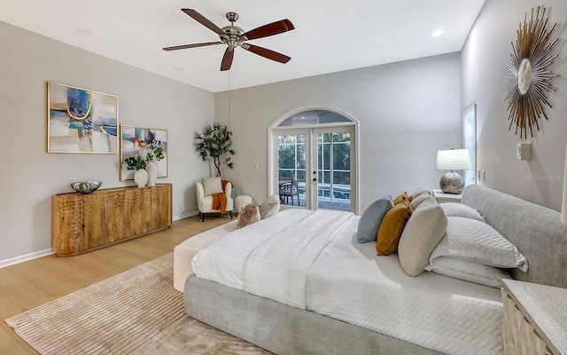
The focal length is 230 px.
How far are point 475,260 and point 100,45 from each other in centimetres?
507

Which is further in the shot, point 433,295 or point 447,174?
point 447,174

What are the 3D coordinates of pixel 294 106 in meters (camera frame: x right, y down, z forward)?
(0.24, -1.55, 5.12)

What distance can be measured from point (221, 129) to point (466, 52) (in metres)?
4.92

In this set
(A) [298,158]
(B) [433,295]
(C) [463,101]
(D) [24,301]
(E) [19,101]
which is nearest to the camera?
(B) [433,295]

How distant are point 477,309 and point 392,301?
0.37 meters

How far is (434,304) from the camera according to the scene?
116 centimetres

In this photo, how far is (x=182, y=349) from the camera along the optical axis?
1610 mm

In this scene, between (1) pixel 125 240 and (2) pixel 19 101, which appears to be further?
(1) pixel 125 240

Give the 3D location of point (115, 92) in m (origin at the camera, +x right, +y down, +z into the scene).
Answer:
(-2.91, -1.47, 4.04)

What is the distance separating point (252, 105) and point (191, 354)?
4982 millimetres

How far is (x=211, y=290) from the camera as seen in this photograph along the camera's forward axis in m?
1.72

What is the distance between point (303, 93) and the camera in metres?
5.02

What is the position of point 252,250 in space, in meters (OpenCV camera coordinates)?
(-0.23, 0.55, 1.75)

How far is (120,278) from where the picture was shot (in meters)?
2.60

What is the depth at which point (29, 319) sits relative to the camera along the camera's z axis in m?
1.92

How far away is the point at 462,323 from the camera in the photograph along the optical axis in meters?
1.10

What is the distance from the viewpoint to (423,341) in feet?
3.79

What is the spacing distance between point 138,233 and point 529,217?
4.74m

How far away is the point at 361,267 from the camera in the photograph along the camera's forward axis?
146cm

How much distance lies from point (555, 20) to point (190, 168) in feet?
18.6

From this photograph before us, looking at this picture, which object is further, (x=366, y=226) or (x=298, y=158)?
(x=298, y=158)

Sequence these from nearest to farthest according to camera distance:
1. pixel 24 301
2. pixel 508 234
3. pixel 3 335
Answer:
pixel 508 234
pixel 3 335
pixel 24 301
